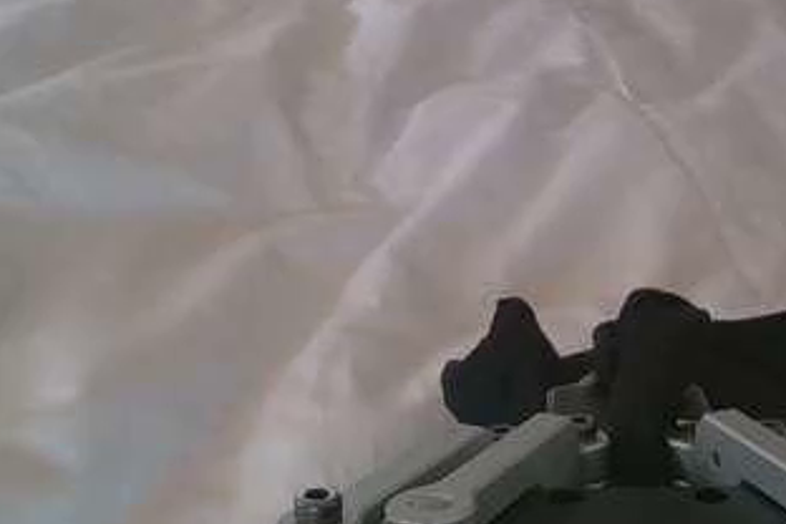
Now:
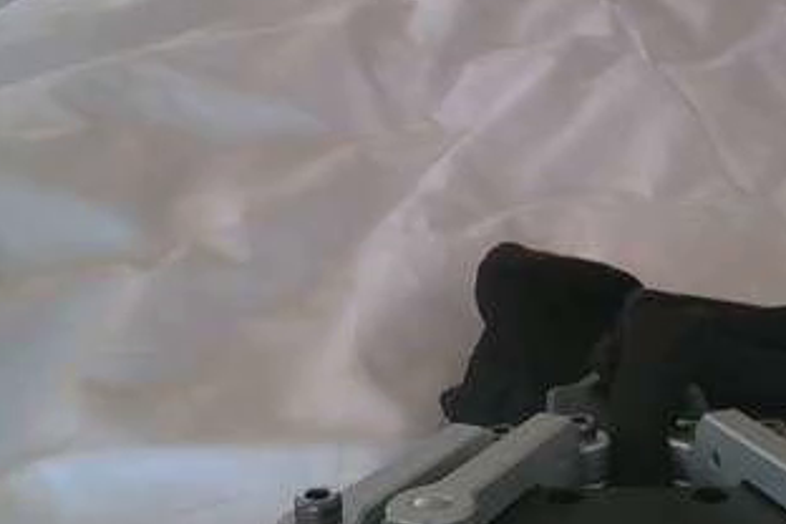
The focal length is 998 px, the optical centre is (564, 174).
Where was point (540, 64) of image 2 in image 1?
[502, 107]
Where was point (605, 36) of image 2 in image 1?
[577, 66]
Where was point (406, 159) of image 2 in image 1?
[332, 251]
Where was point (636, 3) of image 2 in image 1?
[609, 20]
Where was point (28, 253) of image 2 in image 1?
out of view
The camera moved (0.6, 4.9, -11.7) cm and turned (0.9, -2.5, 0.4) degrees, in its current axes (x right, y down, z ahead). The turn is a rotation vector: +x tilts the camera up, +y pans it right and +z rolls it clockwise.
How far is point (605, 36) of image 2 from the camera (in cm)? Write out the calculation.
Match in image 1: (577, 66)
Lens distortion: small
Without the rotation = (577, 66) rotated by (-0.9, 2.5, -0.4) degrees = (620, 81)
Disparity in y = 81 - 36 = 45 px
Pixels from centre = 81 - 174 = -93 px
Depth = (focal length * move down - pixels from centre * move ahead) / disparity = (998 * 4.9 - (-93) * (-11.7)) / 45 = (4890.2 - 1088.1) / 45 = 3802.1 / 45 = 84.5 cm
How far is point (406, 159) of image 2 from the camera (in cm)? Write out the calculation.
Match in image 1: (332, 251)
Lens distortion: small
Without the rotation = (332, 251) rotated by (-0.9, 2.5, -0.4) degrees = (378, 267)
Disparity in y = 267 - 159 = 108 px
Pixels from centre = 267 - 174 = 93 px
Depth = (focal length * move down - pixels from centre * move ahead) / disparity = (998 * 4.9 - 93 * (-11.7)) / 108 = (4890.2 - (-1088.1)) / 108 = 5978.3 / 108 = 55.4 cm
